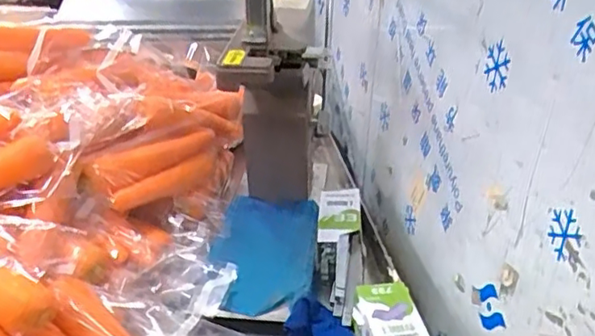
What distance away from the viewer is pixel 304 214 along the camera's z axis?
865 mm

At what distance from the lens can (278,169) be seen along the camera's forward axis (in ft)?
2.964

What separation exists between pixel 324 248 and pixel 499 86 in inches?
12.79

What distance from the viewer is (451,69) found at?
0.840m

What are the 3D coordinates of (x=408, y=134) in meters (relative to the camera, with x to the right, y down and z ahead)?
(0.161, -0.049, 0.859)

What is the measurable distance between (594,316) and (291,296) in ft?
1.173

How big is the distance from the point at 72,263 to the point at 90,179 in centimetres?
12.2

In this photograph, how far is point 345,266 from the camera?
794mm

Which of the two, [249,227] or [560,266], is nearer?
[560,266]

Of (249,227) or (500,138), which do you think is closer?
(500,138)

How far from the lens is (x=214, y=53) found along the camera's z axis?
3.832 feet

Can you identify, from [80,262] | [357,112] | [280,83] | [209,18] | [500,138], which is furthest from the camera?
[209,18]

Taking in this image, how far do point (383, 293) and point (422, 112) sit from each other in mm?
256

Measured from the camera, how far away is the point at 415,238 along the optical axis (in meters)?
0.835

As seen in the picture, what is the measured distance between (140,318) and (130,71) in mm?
438

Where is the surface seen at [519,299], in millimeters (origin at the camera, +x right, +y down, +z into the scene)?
(215, 126, 573)

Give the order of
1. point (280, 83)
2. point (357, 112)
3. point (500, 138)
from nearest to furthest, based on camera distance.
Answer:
point (500, 138) → point (280, 83) → point (357, 112)

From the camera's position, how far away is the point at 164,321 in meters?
0.645

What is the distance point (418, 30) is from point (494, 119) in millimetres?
226

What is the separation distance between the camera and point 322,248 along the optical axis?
0.802 metres

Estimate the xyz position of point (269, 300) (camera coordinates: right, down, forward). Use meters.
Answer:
(-0.033, 0.157, 0.718)

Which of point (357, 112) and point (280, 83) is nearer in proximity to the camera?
point (280, 83)

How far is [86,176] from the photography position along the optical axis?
0.754 meters
